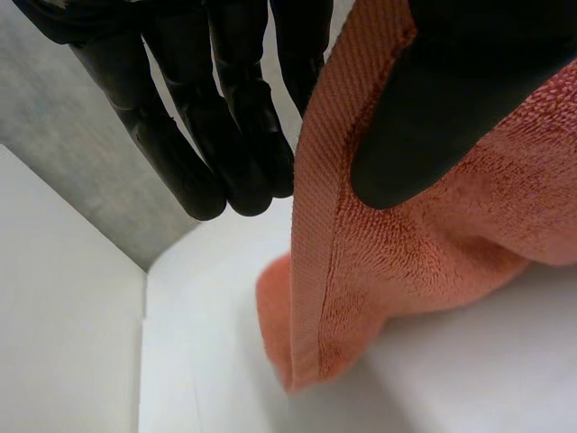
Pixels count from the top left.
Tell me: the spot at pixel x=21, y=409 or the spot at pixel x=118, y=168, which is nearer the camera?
The spot at pixel x=21, y=409 is nearer.
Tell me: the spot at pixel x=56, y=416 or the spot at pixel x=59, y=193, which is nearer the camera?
The spot at pixel x=56, y=416 is nearer.
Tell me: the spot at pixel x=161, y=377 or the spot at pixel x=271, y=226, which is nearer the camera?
The spot at pixel x=161, y=377 is nearer.
